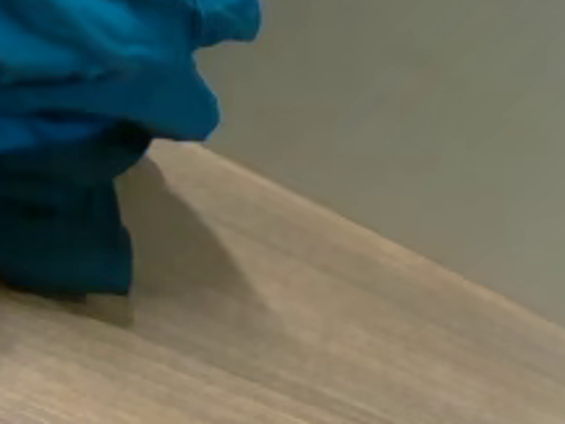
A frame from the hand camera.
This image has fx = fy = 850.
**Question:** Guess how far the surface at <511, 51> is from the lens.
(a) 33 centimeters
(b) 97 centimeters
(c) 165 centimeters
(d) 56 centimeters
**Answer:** d

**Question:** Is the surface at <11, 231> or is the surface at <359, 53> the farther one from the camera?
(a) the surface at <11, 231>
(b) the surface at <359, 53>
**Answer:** b

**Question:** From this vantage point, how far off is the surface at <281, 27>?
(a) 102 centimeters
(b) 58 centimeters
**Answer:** b

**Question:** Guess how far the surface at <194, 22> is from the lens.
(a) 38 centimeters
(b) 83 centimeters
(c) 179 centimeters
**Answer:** a

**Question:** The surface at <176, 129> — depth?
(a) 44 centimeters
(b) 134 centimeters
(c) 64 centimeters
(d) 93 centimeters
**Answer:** a

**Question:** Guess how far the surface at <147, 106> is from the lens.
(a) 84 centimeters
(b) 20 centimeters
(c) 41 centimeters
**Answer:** c

